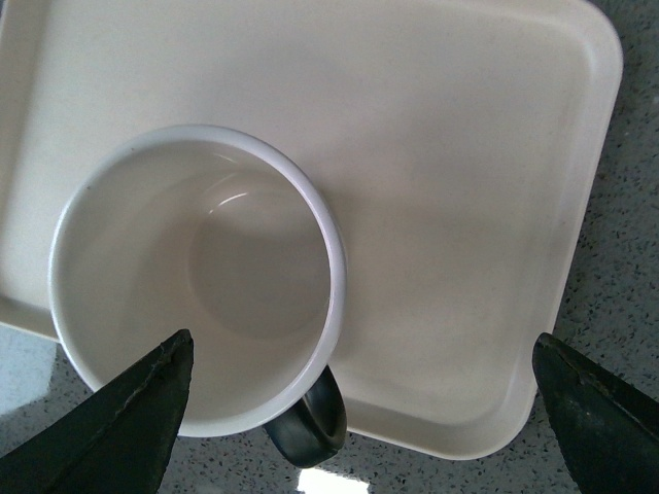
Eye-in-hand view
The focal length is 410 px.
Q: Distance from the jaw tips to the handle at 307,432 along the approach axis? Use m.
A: The forward distance from the fingertips along the gripper's axis to the handle at 307,432 is 0.011m.
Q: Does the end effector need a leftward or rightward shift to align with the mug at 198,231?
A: The lateral correction needed for the mug at 198,231 is to the left.
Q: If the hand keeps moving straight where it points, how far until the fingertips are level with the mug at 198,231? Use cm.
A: The along-axis distance from the fingertips to the mug at 198,231 works out to 11.2cm.
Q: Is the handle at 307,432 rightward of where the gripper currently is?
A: No.
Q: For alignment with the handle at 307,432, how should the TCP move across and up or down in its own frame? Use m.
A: The sideways and vertical offset from the gripper's axis to the handle at 307,432 is 0.015m to the left and 0.049m down.
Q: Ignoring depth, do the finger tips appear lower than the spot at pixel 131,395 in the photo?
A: No.
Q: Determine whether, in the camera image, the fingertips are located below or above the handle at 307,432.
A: The fingertips appear above the handle at 307,432 in the camera image.
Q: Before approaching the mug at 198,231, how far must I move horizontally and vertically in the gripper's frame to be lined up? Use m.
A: To center the mug at 198,231 on the tool axis, the gripper moves 0.076m to the left and 0.027m down.
